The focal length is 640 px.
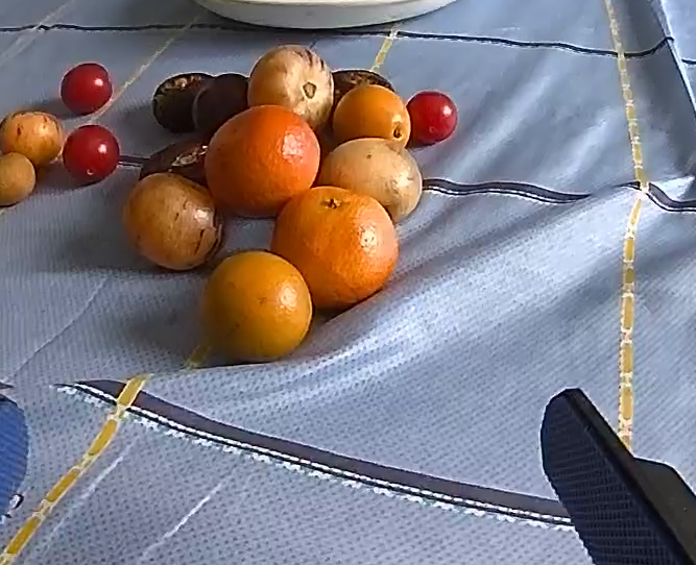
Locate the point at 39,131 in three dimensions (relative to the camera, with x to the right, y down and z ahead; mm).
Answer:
(-164, -78, 307)

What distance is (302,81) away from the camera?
0.949ft

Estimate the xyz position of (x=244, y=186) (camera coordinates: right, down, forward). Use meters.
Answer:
(-0.039, -0.036, 0.238)

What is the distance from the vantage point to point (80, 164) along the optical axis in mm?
300

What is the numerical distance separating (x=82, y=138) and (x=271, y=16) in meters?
0.160

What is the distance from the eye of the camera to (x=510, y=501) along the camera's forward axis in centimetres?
17.7

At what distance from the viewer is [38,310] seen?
0.778 feet

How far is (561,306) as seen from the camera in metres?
0.237

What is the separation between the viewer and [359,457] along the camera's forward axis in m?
0.190

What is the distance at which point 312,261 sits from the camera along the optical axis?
22.2 cm

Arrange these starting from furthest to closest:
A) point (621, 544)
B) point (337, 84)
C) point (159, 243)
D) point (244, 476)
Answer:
1. point (337, 84)
2. point (159, 243)
3. point (244, 476)
4. point (621, 544)

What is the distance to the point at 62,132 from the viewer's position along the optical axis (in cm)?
32.2

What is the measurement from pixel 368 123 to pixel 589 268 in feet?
0.390

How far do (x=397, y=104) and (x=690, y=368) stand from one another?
0.174 metres

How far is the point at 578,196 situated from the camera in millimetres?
283

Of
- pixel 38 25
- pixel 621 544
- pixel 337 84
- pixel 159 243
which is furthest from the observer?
pixel 38 25

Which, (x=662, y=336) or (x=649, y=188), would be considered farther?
(x=649, y=188)

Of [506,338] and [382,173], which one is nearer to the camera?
[506,338]

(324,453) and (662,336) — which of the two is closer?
(324,453)

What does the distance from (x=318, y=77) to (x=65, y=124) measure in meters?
0.173

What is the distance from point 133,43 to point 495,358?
363mm

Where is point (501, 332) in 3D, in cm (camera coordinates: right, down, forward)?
(5.6, 1.9, 23.0)

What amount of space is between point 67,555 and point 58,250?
6.18 inches
